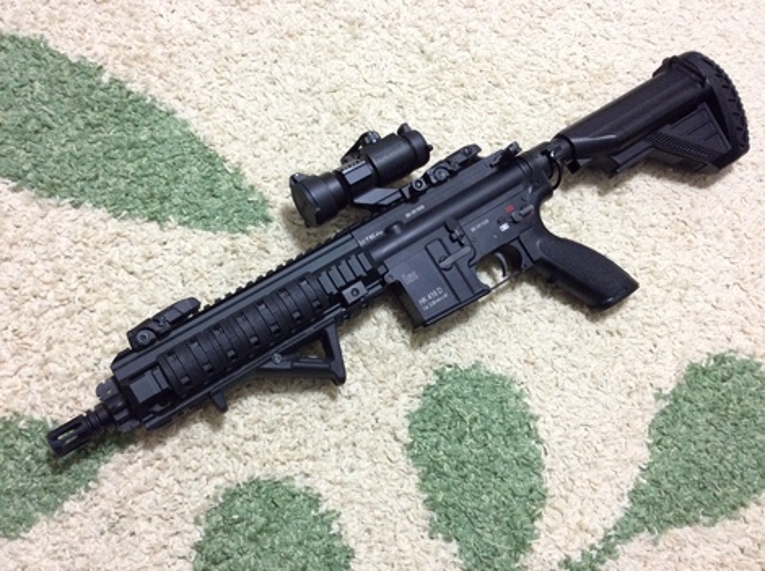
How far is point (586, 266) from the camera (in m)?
0.702
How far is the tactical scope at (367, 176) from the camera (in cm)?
66.4
